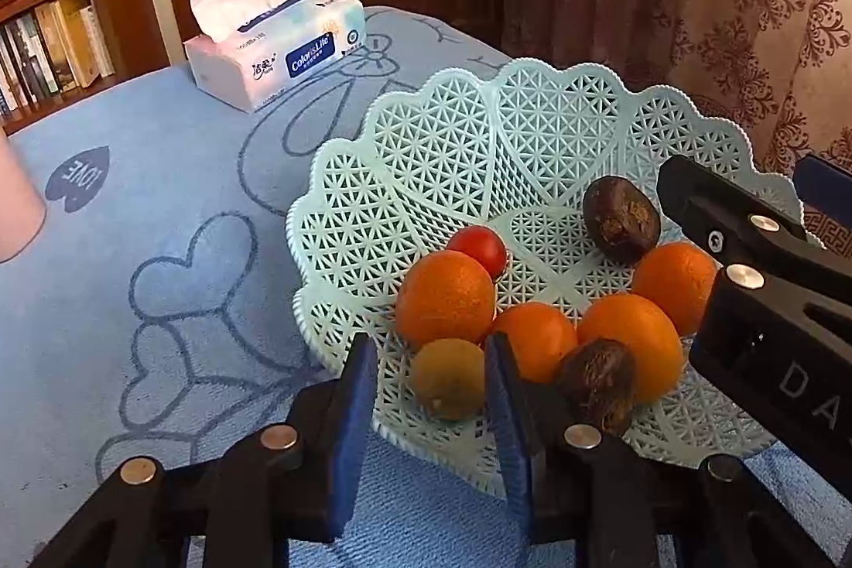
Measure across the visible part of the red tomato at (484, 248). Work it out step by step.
Real size ~ 2.4 cm
Endpoints: (457, 231), (506, 263)
Apparent size = sqrt((506 - 457)**2 + (263 - 231)**2) = 59 px
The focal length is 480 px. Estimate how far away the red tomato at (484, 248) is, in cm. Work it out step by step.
Distance from the camera = focal length * real size / apparent size = 480 * 2.4 / 59 = 19.5 cm
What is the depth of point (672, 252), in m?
0.172
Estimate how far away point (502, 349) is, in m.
0.112
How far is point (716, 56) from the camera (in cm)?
68.6
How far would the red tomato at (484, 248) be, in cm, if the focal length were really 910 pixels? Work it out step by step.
Distance from the camera = focal length * real size / apparent size = 910 * 2.4 / 59 = 37.0 cm
